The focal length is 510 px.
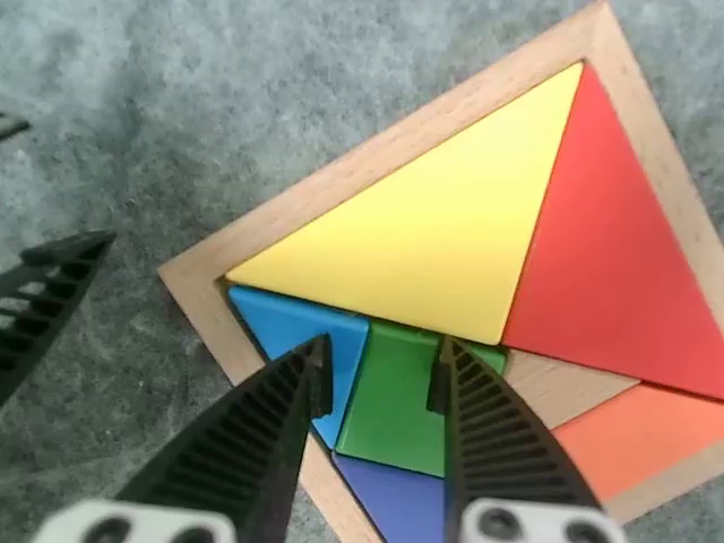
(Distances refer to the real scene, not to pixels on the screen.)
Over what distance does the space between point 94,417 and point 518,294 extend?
0.116 meters

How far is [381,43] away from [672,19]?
71 mm

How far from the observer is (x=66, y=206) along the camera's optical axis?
0.131m

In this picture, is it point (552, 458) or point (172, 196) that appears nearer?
point (552, 458)

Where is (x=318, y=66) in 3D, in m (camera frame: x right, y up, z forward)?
(-0.009, 0.049, 0.126)

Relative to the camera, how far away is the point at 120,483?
14.2 cm

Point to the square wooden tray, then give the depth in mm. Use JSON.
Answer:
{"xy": [396, 152], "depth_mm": 123}

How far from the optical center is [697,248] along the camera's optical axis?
0.411 ft

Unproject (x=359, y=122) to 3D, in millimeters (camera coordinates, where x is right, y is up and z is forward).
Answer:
(1, 35, 128)

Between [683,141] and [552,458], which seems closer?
[552,458]

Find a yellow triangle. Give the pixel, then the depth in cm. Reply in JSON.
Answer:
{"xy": [453, 249], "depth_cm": 12.4}

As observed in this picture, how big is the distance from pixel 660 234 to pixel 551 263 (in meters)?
0.027

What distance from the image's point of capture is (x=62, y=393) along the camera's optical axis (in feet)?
0.453

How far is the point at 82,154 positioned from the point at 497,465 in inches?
4.67

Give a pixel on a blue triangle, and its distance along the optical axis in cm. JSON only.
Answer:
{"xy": [277, 322], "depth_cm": 12.7}

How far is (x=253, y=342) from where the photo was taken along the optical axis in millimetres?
131

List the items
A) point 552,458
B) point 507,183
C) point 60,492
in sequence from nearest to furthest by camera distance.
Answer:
point 552,458
point 507,183
point 60,492

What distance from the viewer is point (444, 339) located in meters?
0.122

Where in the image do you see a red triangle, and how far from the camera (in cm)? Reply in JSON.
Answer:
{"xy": [598, 284], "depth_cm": 12.6}

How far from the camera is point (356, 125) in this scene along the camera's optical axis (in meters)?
0.129

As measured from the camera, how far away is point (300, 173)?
5.13 inches
